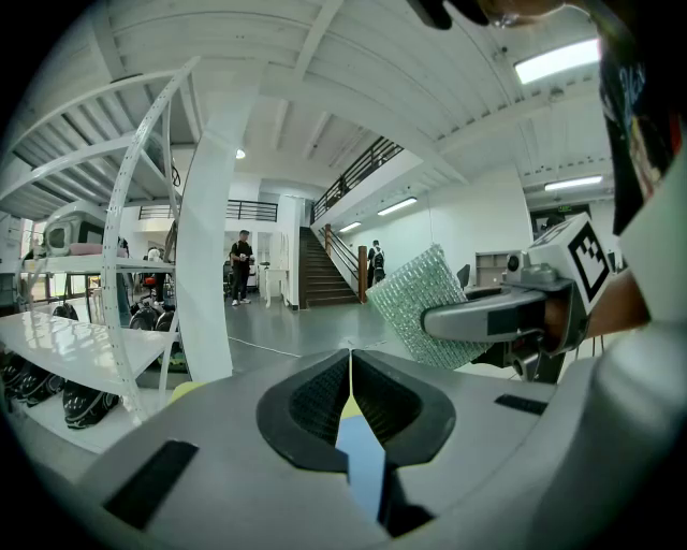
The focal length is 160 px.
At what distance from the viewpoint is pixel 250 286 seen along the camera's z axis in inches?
191.02

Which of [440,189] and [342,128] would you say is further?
[342,128]

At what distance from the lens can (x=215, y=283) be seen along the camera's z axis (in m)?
0.81

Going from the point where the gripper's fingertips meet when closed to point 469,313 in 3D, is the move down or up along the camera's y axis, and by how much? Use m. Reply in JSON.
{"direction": "up", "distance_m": 0.023}

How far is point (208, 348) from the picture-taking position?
2.351 ft

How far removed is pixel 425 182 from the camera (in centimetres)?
304.5

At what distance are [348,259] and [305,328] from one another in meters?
2.44

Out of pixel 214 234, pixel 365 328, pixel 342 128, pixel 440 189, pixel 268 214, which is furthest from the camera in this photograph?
pixel 268 214

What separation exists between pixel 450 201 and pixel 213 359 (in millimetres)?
4266

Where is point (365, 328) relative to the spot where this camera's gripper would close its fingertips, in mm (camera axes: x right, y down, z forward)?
(227, 694, 1986)

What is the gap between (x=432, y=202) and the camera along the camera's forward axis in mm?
3363

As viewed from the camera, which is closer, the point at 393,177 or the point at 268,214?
the point at 393,177

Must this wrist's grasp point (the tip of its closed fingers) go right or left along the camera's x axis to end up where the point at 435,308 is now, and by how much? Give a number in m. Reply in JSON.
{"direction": "right", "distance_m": 0.066}

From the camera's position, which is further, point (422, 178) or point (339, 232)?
point (339, 232)

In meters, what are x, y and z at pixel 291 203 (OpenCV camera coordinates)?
(-1.189, -1.453, 3.153)

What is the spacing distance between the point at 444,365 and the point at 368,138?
6.33 m

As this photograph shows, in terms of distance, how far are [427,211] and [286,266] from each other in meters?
3.49

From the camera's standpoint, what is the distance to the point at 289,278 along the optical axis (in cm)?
312.9

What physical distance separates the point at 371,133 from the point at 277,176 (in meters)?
3.93

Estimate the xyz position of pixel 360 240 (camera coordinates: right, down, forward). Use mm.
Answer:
(419, -1119, 5493)

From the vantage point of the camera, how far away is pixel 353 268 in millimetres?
4313

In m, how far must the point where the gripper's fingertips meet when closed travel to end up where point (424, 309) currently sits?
0.07

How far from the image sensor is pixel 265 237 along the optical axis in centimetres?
586.6

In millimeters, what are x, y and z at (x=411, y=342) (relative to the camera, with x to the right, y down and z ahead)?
(63, 69, 146)

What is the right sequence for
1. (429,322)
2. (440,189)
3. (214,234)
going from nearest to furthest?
1. (429,322)
2. (214,234)
3. (440,189)

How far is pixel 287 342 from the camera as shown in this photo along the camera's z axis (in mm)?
1564

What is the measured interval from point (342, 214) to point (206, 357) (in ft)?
14.50
